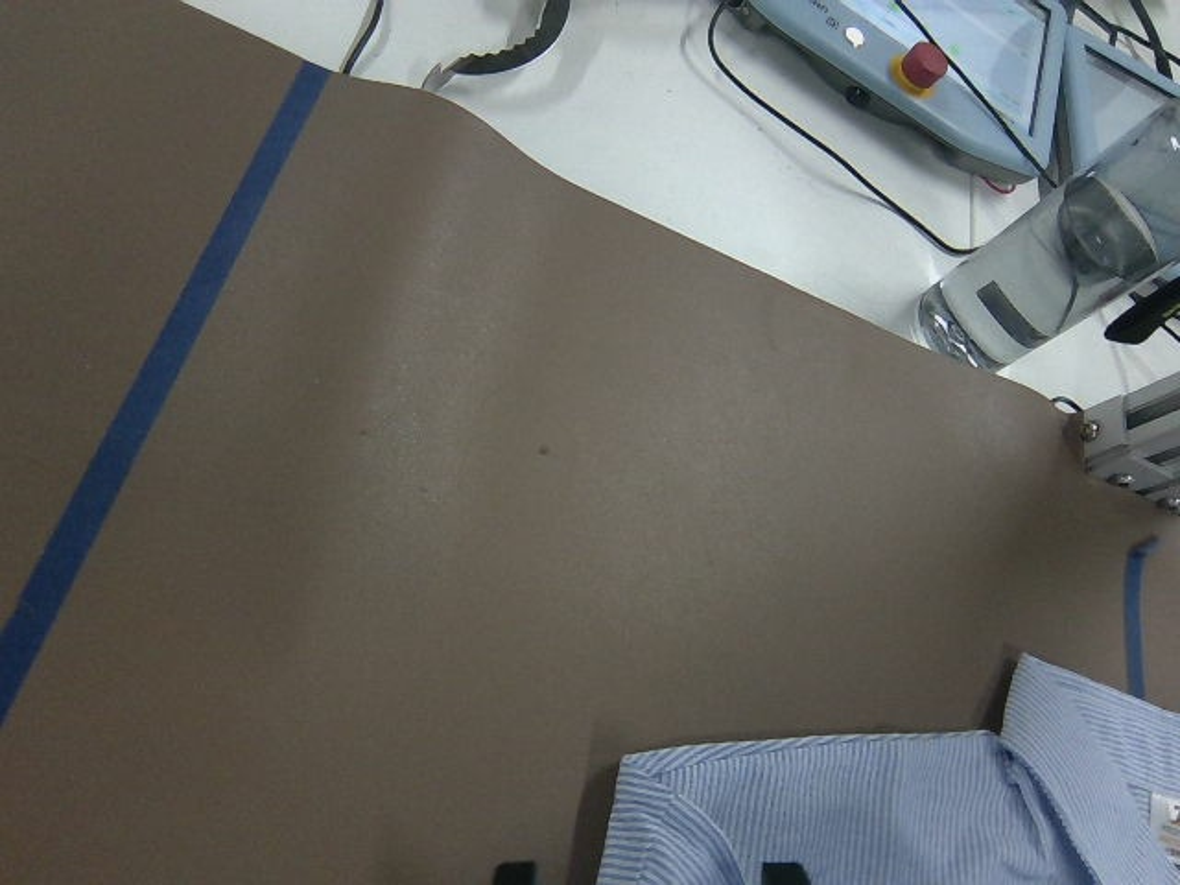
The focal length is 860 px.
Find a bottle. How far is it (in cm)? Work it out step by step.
Pixel: (1103, 231)
Edges: (1037, 205), (1110, 300)
Span in the image = √((1110 − 1037)² + (300 − 205)²) = 120 px
Actual span ≈ 6.5 cm
Distance from the camera = focal length × actual span ÷ span in the image = 860 × 6.5 ÷ 120 = 46.6 cm
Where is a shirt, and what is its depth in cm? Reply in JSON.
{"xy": [1042, 801], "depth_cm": 31.8}
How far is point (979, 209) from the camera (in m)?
0.622
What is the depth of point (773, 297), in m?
0.364
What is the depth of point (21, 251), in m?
0.252
